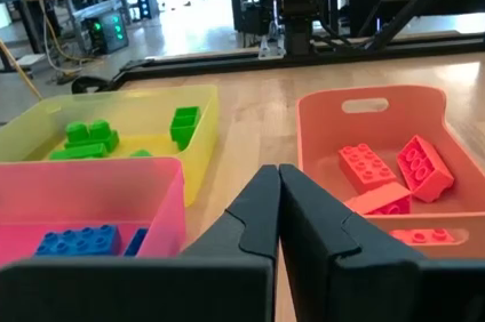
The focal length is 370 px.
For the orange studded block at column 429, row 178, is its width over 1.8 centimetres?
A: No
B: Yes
B

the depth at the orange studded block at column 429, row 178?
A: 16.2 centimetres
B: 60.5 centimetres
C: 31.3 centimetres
C

